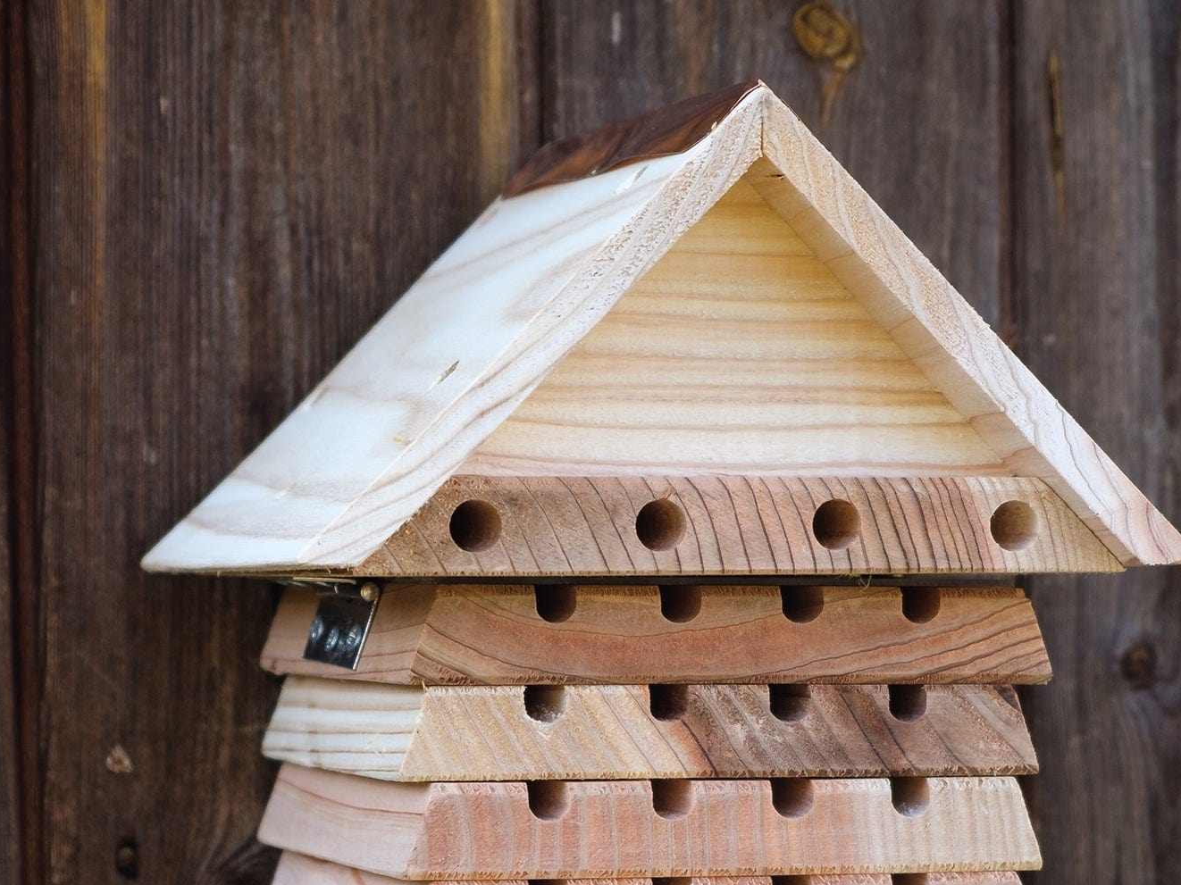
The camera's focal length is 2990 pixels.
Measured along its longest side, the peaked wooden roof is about 19.3cm.
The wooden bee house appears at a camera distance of 69.1cm.
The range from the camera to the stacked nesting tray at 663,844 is 68.3cm.
